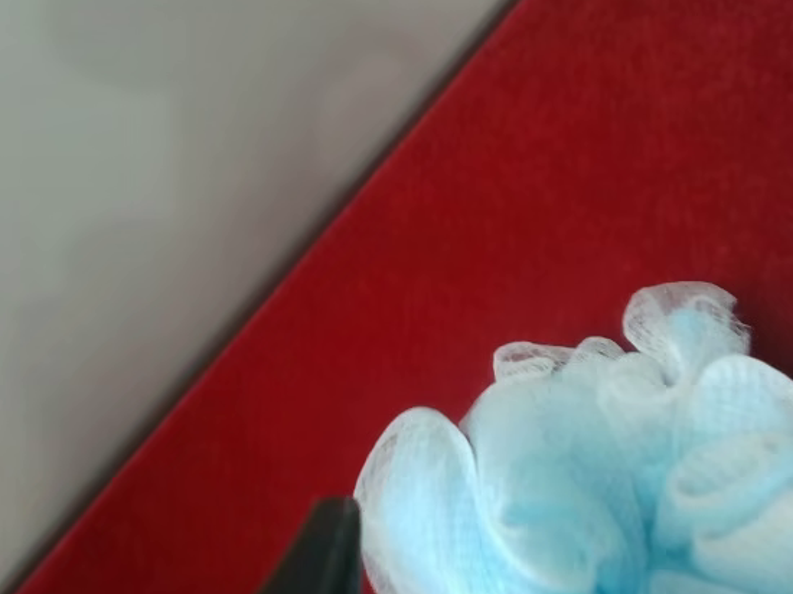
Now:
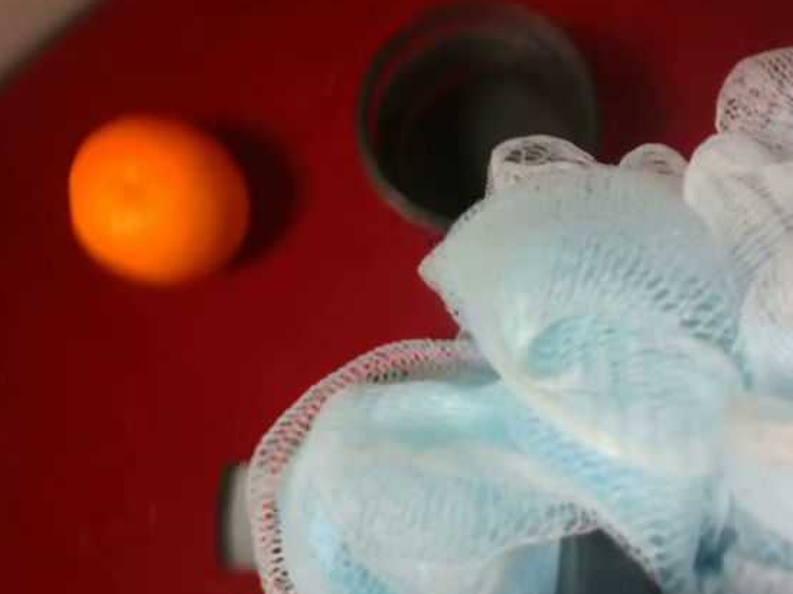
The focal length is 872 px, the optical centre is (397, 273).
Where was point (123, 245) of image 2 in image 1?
out of view
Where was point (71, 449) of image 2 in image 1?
out of view
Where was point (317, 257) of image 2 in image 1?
out of view
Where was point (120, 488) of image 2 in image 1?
out of view
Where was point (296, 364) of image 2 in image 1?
out of view
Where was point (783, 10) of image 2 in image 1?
out of view
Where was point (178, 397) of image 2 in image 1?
out of view
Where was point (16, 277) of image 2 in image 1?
out of view
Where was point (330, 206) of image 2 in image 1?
out of view
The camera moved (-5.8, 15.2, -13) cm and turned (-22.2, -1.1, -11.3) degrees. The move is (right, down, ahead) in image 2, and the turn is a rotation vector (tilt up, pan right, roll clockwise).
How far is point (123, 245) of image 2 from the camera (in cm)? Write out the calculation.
Same point in image 1: out of view, so can't triangulate
Depth by eye ≈ 36.3 cm
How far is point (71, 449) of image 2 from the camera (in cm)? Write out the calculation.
Same point in image 1: out of view, so can't triangulate
Depth by eye ≈ 42.2 cm
